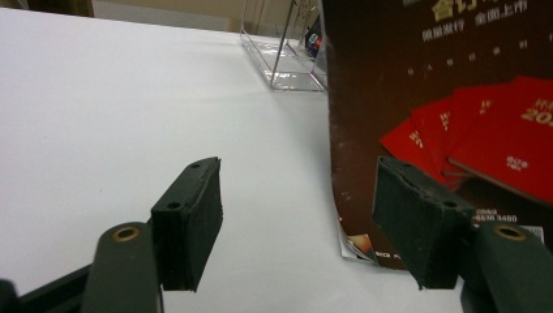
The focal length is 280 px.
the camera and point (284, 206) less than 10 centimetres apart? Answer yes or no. No
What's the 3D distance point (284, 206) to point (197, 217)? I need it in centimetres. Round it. 14
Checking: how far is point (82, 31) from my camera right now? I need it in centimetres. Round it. 34
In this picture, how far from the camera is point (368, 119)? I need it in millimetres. 212
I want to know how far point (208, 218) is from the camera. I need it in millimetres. 85
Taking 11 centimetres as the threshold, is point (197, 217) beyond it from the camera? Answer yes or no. No
